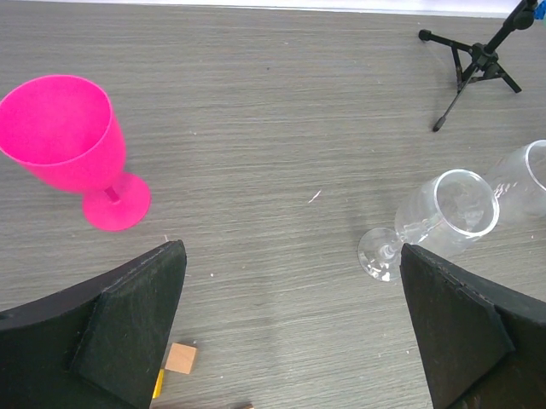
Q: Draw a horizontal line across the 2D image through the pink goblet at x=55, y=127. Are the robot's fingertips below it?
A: Yes.
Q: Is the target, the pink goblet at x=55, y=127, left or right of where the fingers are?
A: Going by the photo, left.
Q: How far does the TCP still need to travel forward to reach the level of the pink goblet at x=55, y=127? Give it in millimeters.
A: Roughly 180 millimeters ahead of the tips.
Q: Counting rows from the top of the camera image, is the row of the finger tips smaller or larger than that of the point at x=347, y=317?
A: The row number is smaller for the finger tips.
